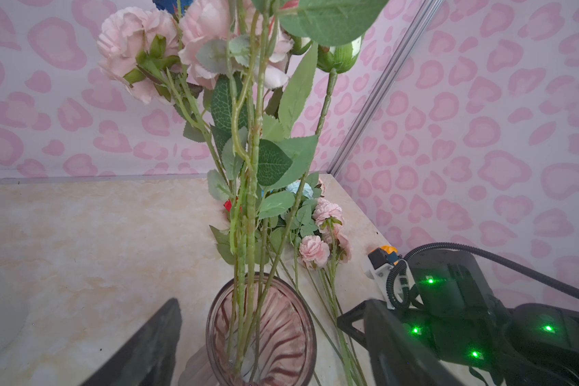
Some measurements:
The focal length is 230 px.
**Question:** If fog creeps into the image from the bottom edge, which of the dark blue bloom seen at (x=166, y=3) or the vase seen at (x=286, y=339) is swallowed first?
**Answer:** the vase

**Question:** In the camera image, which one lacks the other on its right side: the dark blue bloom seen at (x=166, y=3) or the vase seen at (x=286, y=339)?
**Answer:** the vase

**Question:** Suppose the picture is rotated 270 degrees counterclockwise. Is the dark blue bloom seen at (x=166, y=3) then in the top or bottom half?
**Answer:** top

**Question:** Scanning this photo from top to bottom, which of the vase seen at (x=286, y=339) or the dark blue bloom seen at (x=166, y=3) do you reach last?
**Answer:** the vase

